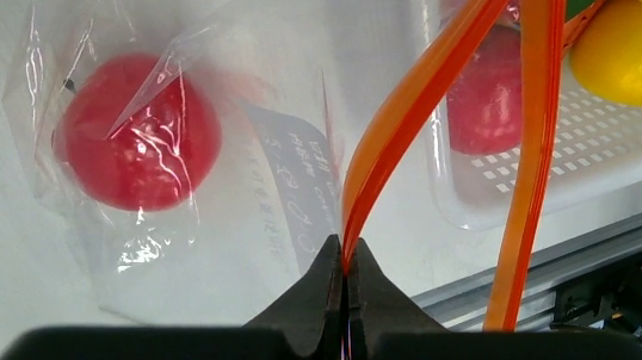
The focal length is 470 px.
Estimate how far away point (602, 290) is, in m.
0.50
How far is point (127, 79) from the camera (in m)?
0.24
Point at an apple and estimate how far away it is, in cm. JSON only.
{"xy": [147, 166], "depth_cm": 23.6}
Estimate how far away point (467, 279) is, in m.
0.44
